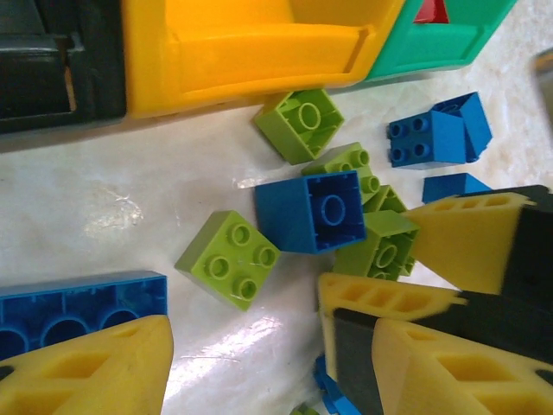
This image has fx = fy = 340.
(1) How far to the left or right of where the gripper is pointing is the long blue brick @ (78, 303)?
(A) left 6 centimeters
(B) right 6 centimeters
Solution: (A)
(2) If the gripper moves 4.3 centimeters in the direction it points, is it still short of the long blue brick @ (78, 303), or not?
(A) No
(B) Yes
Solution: (A)
